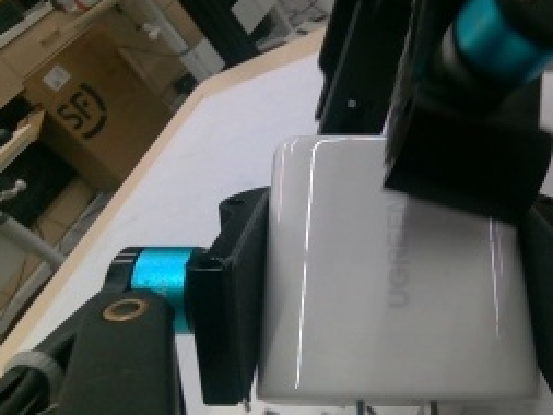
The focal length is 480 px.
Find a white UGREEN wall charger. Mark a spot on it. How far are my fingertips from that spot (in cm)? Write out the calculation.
Where the fingertips would meet: at (386, 252), depth ≈ 11.4 cm
White UGREEN wall charger: at (394, 326), depth ≈ 8.9 cm
Ahead = object depth - fingertip depth = 8.9 - 11.4 = -2.5 cm
Right of the fingertips ≈ 0.0 cm
Down from the fingertips ≈ 1.2 cm
Total distance = sqrt(ahead^2 + right^2 + down^2) = sqrt((-2.5)^2 + 0.0^2 + 1.2^2) = 2.8 cm
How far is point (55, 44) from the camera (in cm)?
216.4
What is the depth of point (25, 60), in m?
2.053
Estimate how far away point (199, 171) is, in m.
0.440
